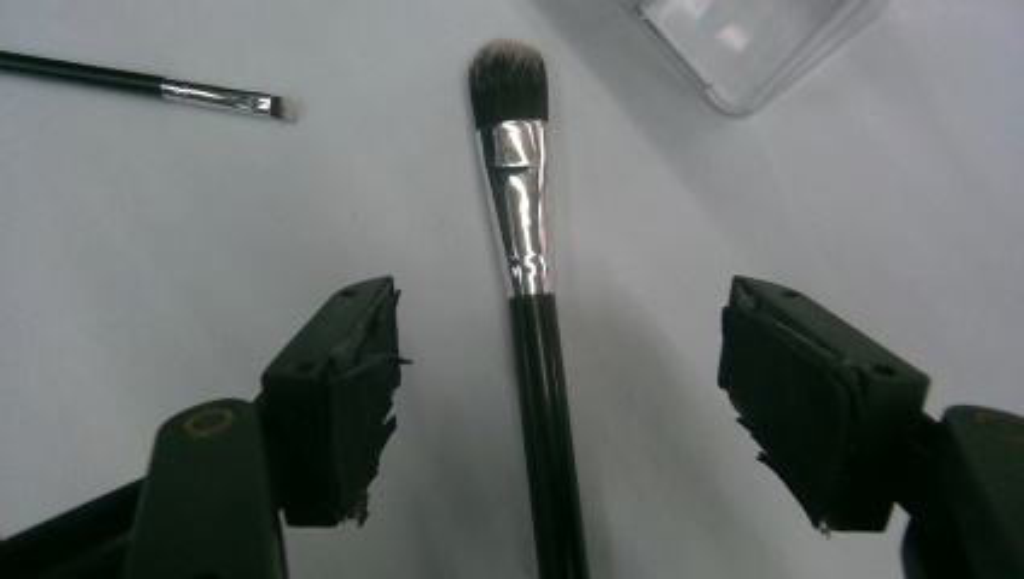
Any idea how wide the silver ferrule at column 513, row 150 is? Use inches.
Approximately 0.6 in
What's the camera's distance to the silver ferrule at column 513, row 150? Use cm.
Approximately 14.0 cm
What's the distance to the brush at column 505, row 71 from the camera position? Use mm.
Approximately 138 mm
